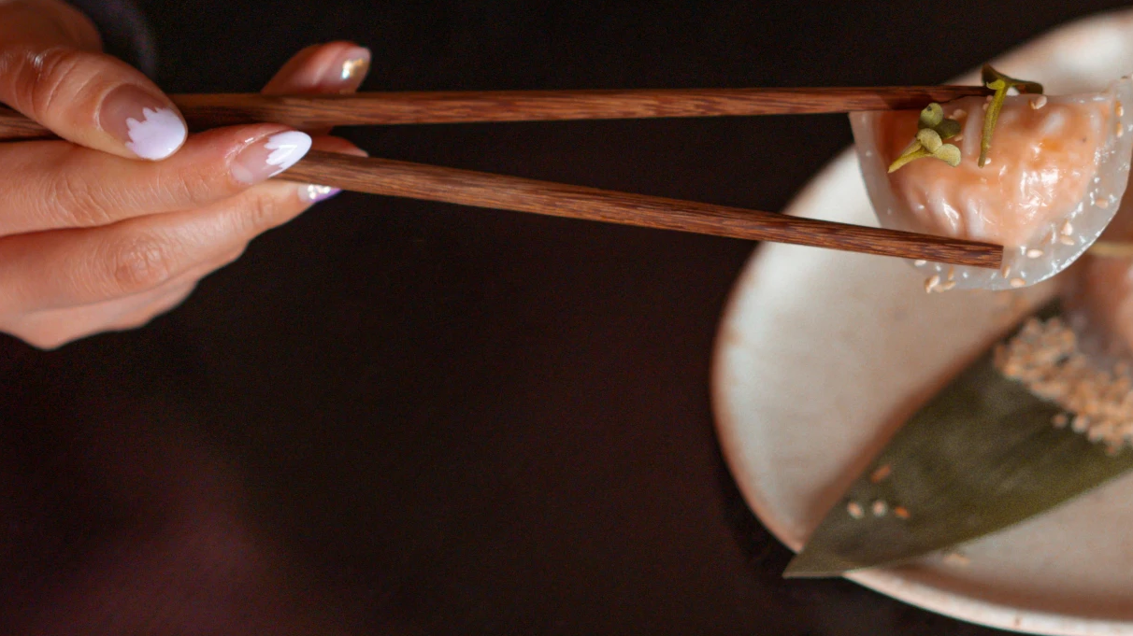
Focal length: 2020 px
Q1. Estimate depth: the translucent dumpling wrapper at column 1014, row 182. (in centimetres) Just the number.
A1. 37.9

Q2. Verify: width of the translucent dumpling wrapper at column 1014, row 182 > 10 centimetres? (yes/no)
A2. No

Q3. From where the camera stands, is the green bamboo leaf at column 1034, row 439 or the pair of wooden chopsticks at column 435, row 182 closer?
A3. pair of wooden chopsticks

